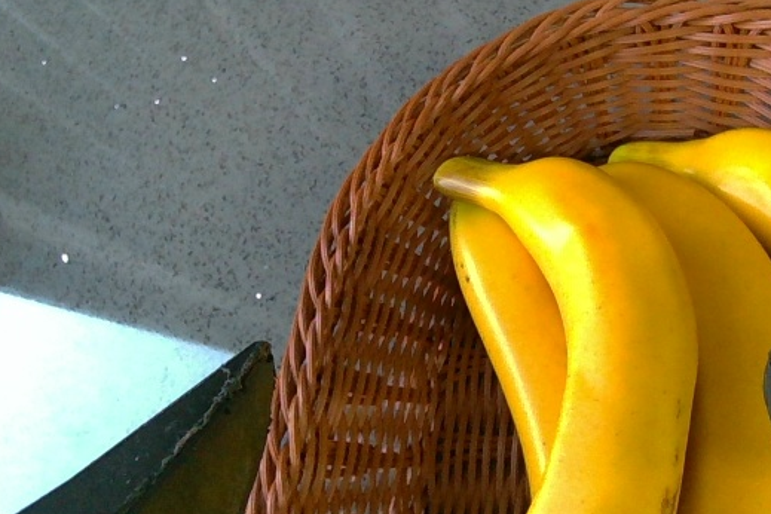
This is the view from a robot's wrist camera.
How should I move — left/right, up/down — so the gripper aims at the wicker basket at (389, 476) (centimeters)? Answer: left: 3.7 cm, then down: 11.3 cm
Along the approach direction, how far is the wicker basket past the fingertips (centimeters)? Answer: 6.3 cm
